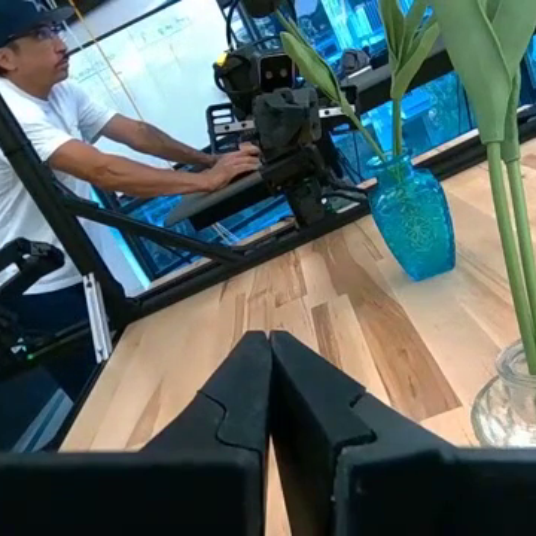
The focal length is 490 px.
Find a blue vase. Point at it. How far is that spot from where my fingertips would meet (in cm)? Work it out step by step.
Where the fingertips would meet: pixel (273, 351), depth ≈ 10.9 cm
Blue vase: pixel (407, 195), depth ≈ 45.4 cm
Forward = object depth - fingertip depth = 45.4 - 10.9 = 34.5 cm
Right of the fingertips ≈ 15.9 cm
Down from the fingertips ≈ -8.7 cm
Straight-line distance = sqrt(forward^2 + right^2 + down^2) = sqrt(34.5^2 + 15.9^2 + (-8.7)^2) = 39.0 cm
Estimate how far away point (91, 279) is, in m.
0.797
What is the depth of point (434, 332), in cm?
40.7
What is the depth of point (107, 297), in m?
0.813
